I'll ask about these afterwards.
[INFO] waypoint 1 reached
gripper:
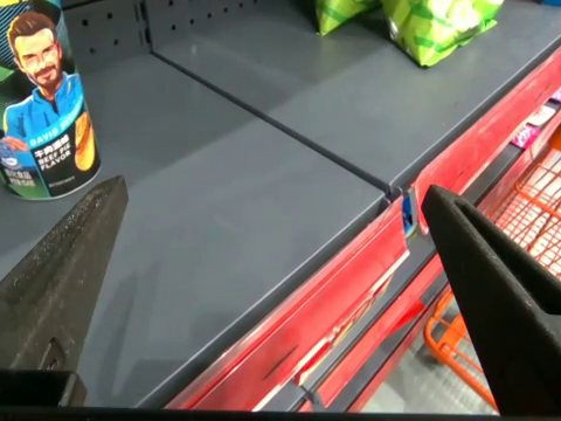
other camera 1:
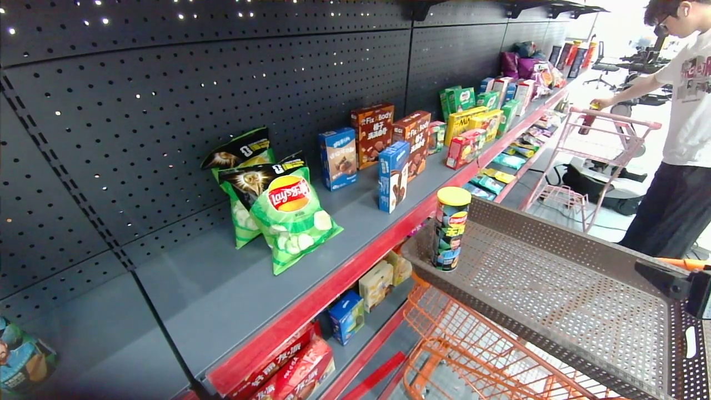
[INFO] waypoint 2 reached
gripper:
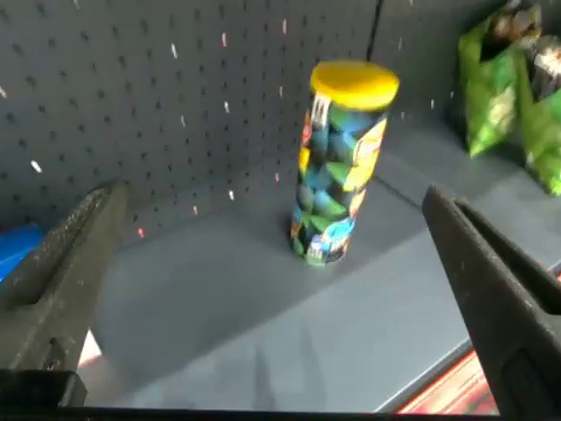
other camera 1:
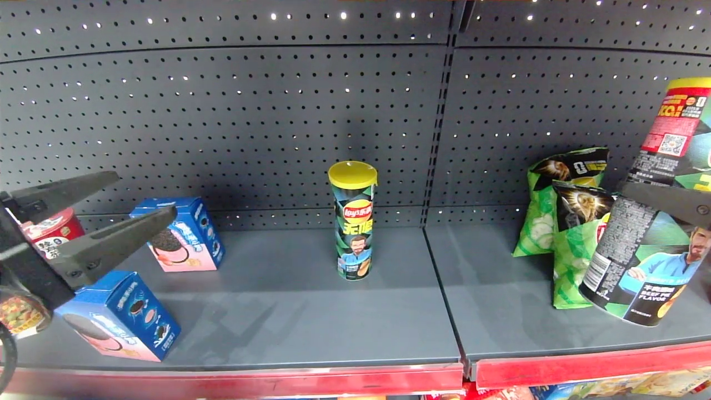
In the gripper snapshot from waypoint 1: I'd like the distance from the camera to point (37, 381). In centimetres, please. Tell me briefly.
About 6 cm from the camera.
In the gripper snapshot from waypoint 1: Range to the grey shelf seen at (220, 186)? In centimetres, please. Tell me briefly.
26 cm or so.
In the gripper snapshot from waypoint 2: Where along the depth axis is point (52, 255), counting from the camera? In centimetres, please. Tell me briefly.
About 8 cm.
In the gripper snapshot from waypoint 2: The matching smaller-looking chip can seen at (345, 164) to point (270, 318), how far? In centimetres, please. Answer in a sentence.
The distance is about 16 cm.
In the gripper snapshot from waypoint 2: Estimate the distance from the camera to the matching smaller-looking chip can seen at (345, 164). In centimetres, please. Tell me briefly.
36 cm.
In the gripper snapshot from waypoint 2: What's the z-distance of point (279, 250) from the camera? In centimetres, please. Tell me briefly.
Roughly 45 cm from the viewpoint.
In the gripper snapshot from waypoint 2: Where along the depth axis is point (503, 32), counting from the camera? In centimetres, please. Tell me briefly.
About 61 cm from the camera.
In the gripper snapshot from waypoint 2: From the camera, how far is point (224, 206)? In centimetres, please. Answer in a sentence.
I'd say 49 cm.
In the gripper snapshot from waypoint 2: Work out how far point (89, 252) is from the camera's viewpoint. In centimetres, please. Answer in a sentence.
The depth is 9 cm.
